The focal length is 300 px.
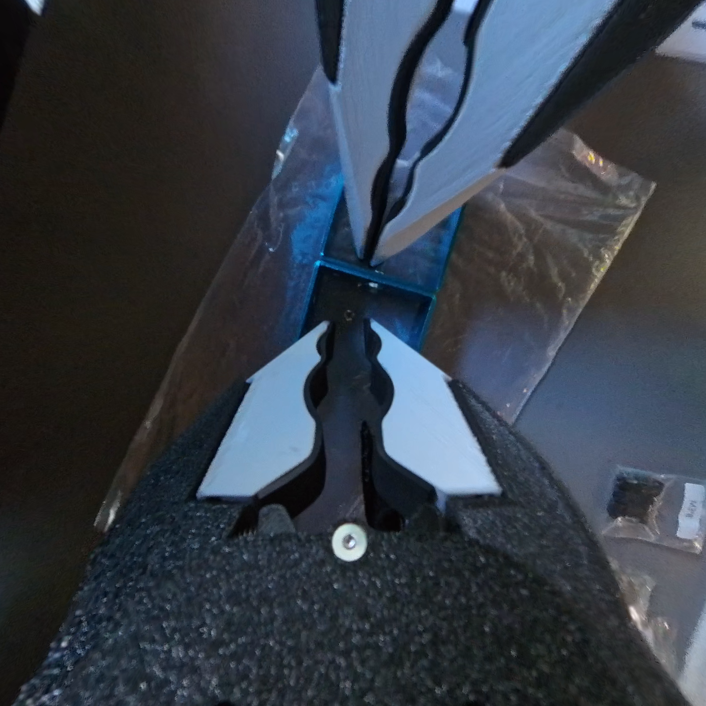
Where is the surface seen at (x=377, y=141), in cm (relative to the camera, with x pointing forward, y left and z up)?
(9.6, -0.8, 6.9)

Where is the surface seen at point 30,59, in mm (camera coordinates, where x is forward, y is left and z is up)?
(149, 162, 148)

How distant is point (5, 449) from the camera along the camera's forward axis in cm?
16.2

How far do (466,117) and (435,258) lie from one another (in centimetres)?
7.3

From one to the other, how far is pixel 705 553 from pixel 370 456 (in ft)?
0.64

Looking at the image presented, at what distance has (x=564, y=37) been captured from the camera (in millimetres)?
67

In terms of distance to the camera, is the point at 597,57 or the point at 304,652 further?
the point at 597,57

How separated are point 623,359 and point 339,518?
0.577 ft

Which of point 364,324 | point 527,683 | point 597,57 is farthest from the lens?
point 364,324

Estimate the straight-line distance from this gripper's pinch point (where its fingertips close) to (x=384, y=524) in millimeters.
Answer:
112

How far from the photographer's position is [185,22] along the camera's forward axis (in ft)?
0.48

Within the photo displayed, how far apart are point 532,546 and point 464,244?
13.8 centimetres

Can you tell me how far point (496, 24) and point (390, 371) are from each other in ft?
0.30

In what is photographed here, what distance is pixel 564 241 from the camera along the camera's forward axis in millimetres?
154

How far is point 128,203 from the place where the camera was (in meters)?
0.15

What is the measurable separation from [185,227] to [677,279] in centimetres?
25.8

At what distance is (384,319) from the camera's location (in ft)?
0.52

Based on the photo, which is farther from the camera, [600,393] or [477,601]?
[600,393]

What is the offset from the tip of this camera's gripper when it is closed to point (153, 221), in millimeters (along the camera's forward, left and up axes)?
(2, 103, 53)

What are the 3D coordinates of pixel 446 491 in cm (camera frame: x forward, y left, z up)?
(6.3, -2.0, -3.0)

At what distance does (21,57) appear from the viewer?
14.9cm

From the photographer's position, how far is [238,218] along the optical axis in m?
0.15

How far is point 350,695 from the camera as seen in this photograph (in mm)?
37

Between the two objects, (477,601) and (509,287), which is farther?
(509,287)

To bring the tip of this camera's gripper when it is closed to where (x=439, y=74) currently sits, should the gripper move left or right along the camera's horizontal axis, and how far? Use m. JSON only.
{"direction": "right", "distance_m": 0.044}

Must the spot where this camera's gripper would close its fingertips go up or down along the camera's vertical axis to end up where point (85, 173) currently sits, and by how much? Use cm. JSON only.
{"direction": "up", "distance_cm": 7.8}

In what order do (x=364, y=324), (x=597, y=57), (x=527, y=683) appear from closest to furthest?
1. (x=527, y=683)
2. (x=597, y=57)
3. (x=364, y=324)
